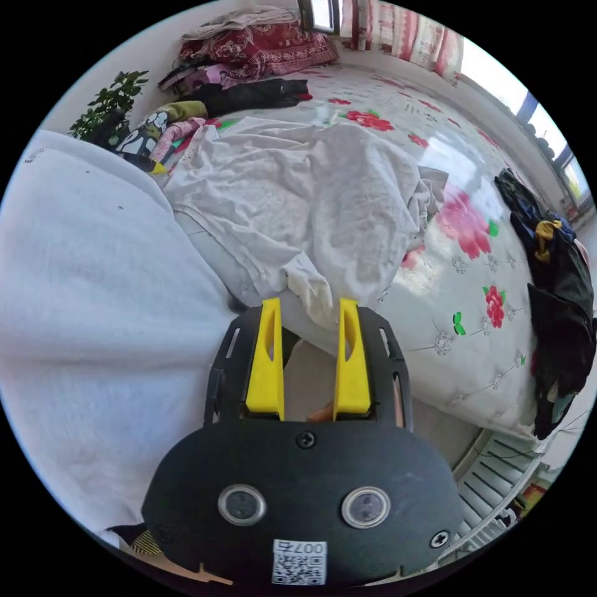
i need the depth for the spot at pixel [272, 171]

About 24.9 cm.

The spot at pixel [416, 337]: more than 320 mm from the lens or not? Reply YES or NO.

NO.

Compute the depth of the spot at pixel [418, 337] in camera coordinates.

About 19.2 cm.

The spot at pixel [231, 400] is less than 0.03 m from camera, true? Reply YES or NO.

NO.

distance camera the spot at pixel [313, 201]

About 22.9 cm.

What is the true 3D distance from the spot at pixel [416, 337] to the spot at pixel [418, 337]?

About 0.3 cm.

